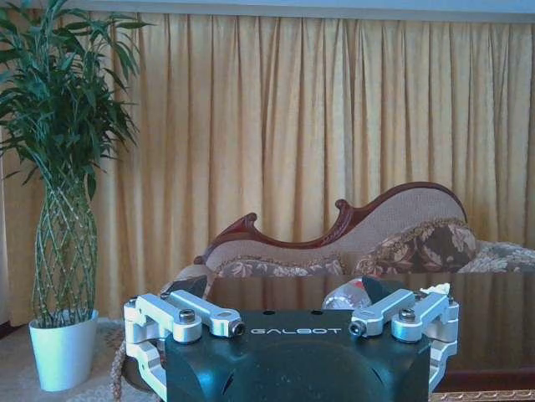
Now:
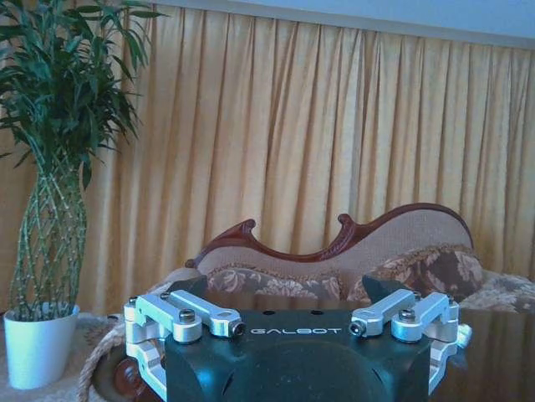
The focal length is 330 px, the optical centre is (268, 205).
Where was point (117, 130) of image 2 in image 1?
[116, 139]
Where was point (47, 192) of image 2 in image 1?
[56, 205]
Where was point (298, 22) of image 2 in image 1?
[280, 17]
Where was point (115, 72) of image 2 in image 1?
[109, 84]
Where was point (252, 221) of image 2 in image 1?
[254, 214]
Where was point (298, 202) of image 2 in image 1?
[296, 192]
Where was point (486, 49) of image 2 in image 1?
[465, 26]
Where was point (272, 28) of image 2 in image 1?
[255, 25]
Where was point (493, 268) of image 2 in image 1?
[488, 237]
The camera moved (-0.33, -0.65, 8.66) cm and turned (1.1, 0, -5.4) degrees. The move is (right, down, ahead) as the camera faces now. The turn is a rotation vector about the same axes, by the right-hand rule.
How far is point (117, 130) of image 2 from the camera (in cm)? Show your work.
Same point in image 1: (116, 139)
Lens distortion: small
Without the rotation = (116, 139) rotated by (-1.1, 0, 5.4) degrees = (123, 132)
Shift in x = 123 − 117 = 6 px, too small to triangulate
Depth by eye ≈ 229.9 cm
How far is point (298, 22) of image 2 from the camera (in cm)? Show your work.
Same point in image 1: (280, 17)
Lens distortion: small
Without the rotation = (280, 17) rotated by (-1.1, 0, 5.4) degrees = (297, 27)
Shift in y = 27 − 22 = 5 px, too small to triangulate
Depth by eye ≈ 244.2 cm
